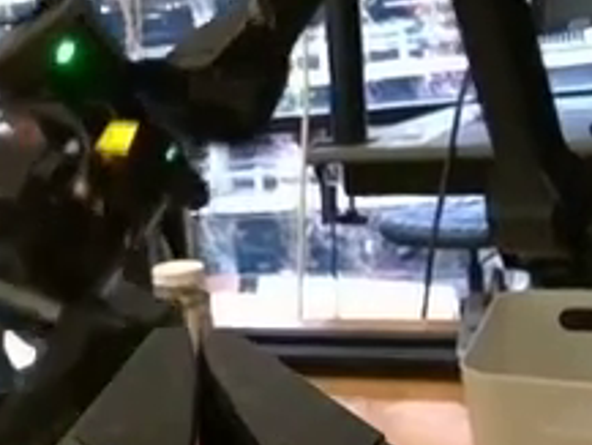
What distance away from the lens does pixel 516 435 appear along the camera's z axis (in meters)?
0.540

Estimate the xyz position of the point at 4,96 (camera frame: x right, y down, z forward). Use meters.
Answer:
(-0.154, -0.067, 0.448)

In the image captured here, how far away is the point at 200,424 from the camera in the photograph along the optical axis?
0.087m

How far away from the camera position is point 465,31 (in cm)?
67.1

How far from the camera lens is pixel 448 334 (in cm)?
81.6

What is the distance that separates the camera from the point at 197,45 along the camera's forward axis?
1.700 ft

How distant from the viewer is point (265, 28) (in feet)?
1.733

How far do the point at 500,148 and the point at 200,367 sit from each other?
0.633m

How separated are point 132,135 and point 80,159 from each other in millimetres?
43

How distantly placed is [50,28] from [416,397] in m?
0.427

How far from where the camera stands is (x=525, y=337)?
2.239 ft

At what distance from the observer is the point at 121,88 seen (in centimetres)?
47.9

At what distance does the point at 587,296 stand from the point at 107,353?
40.4 cm

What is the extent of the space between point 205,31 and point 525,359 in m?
0.335

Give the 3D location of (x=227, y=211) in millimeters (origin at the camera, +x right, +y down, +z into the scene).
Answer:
(-273, -41, 3394)

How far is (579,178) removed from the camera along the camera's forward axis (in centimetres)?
71.6

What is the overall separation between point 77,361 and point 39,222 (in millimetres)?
73

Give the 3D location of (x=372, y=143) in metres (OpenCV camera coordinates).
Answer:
(0.093, -0.107, 1.247)
